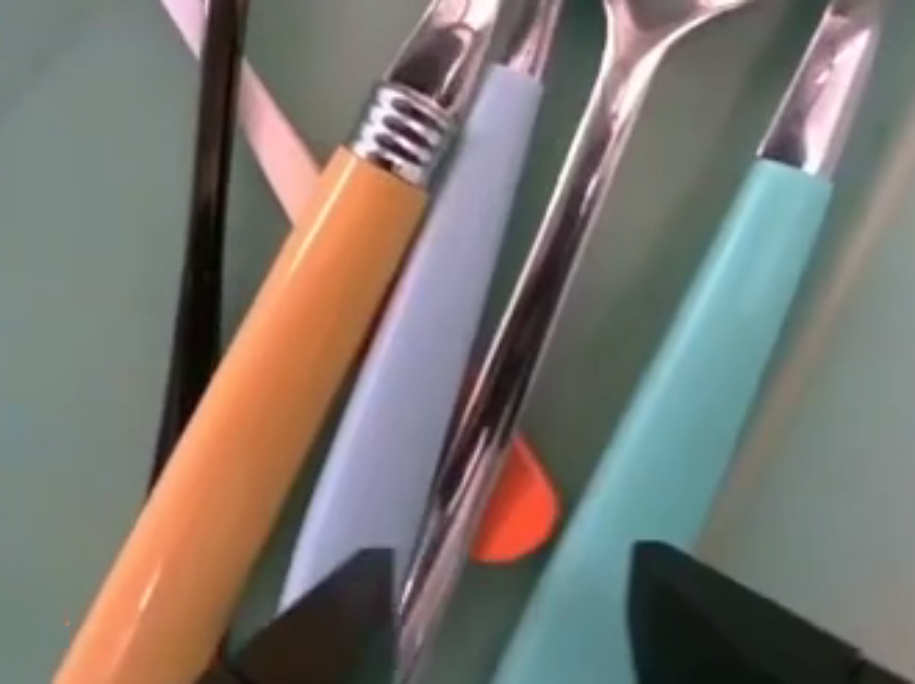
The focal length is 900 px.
Which way would you flick the orange-handled utensil at (217, 444), left or right from the camera's view, to widen its gap to the turquoise handle at (647, 502)? Return JSON.
Answer: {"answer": "left"}
Ignoring the half of the frame that the orange-handled utensil at (217, 444) is in, which half remains to look at, right or left? Return JSON.
Answer: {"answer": "right"}
Imagine looking back at the camera from the far side of the scene. Would the pale blue handle at (411, 333) be on your right or left compared to the turquoise handle at (647, 502)? Return JSON.
Answer: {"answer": "right"}
